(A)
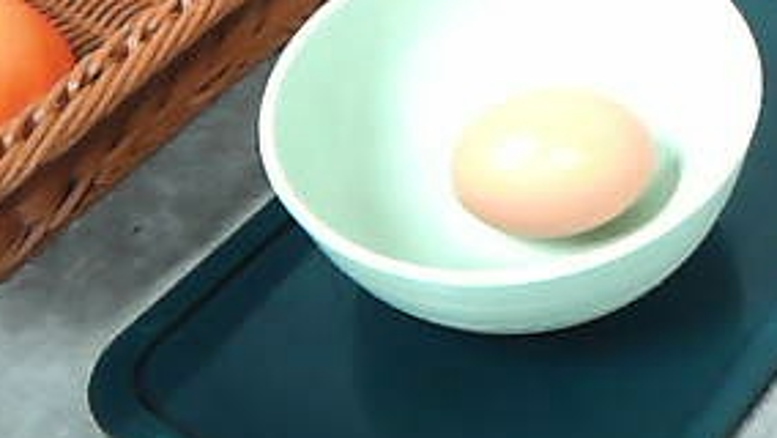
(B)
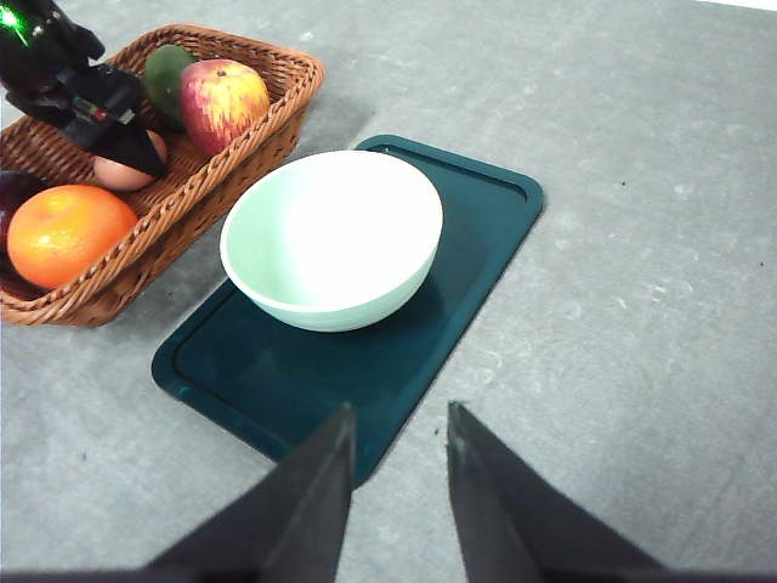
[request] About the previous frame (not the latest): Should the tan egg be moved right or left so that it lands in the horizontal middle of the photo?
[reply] left
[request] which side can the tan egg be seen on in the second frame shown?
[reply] left
